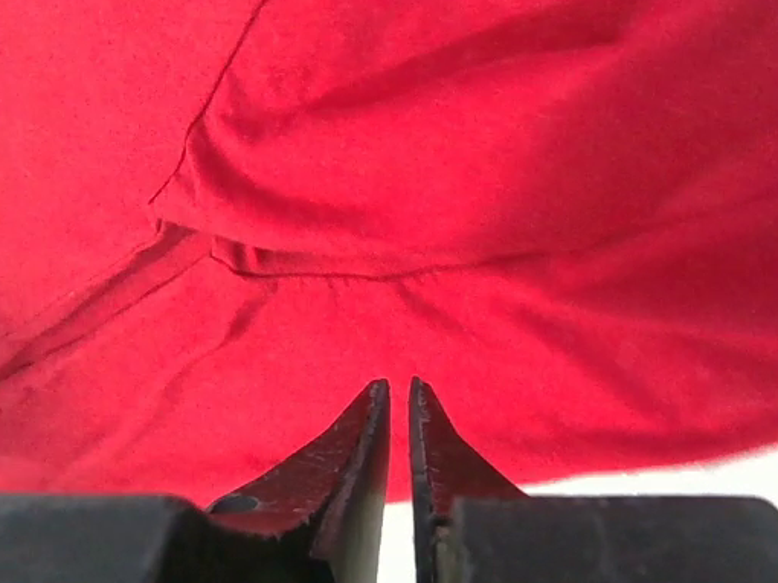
* **forward distance from fingertips along the gripper's pointing direction to the red cloth at <581, 194>:** 2.1 in
* **left or right from the jaws to the red cloth at <581, 194>:** Right
